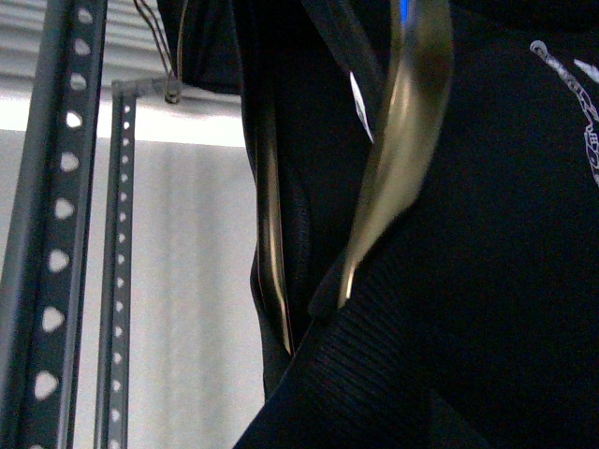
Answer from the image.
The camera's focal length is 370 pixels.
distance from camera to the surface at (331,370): 3 inches
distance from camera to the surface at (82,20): 17 inches
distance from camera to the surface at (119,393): 32 inches
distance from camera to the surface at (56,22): 16 inches
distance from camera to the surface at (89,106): 16 inches
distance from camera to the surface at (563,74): 10 inches
